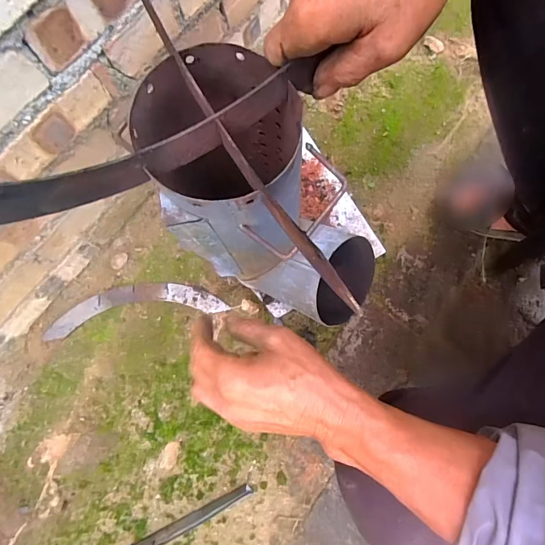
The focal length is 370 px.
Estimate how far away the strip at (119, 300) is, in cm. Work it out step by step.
Opposite edges: (43, 336), (229, 305)
True size ≈ 31.4 cm
Size in the image = √((229 - 43)² + (336 - 305)²) = 189 px
Depth = focal length × true size / size in the image = 370 × 31.4 / 189 = 61.5 cm
